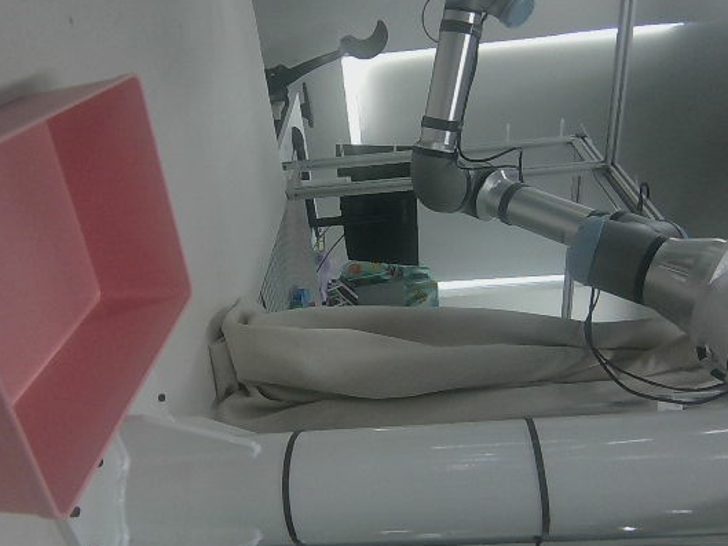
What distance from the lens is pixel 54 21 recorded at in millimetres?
641

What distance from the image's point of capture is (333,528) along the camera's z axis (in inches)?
26.06

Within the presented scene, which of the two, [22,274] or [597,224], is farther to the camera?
[597,224]

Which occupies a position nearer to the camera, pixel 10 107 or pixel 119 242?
pixel 10 107

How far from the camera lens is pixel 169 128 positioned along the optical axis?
0.947 metres

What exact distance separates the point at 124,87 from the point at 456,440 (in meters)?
0.484

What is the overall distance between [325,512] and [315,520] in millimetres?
14

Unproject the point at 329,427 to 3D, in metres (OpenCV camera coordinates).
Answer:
(-0.056, 0.252, 1.035)

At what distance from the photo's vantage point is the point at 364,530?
66.1 centimetres

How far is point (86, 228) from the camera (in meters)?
0.658

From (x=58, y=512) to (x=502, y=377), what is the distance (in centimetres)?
78.9

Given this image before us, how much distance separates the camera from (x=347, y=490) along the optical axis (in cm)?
65.5

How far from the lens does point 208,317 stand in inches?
41.58

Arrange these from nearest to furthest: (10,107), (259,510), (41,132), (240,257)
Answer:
1. (10,107)
2. (41,132)
3. (259,510)
4. (240,257)

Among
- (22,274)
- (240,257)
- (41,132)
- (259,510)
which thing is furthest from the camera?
(240,257)

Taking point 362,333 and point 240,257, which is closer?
point 362,333

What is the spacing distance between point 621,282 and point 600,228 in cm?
9.4

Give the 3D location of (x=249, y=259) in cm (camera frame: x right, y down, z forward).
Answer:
(-24.6, -3.0, 136.1)

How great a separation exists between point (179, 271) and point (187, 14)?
23.36 inches

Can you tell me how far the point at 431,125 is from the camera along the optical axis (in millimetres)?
1278

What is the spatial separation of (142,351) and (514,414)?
0.661 meters

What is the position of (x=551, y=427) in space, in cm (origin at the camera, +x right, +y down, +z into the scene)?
(19.9, 16.4, 67.8)

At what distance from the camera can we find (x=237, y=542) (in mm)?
648
